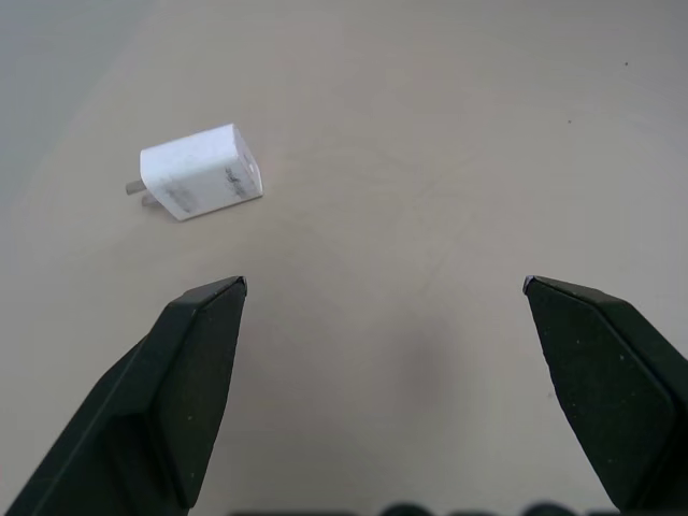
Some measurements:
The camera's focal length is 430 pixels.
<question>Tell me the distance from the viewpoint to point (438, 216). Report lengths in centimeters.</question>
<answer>16.0 cm</answer>
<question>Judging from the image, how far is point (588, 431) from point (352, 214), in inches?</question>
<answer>4.3 in</answer>
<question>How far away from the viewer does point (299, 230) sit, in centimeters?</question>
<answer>16.6 cm</answer>
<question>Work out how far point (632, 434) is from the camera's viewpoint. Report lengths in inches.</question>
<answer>2.6 in</answer>
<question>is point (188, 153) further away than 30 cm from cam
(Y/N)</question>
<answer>N</answer>
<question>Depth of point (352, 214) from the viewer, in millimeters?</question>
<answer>165 mm</answer>
